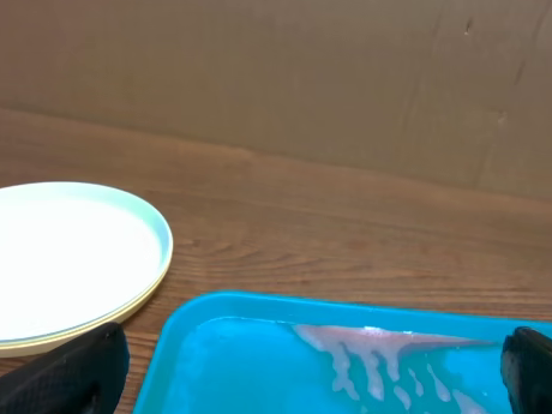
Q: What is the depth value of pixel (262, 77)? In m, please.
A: approx. 0.569 metres
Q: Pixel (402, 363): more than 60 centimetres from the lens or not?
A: no
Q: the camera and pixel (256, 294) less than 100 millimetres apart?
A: no
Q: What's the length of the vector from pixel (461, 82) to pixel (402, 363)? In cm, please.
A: approx. 43.3 centimetres
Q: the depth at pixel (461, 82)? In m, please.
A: approx. 0.547 metres
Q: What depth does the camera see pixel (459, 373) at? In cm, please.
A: approx. 29.3 centimetres
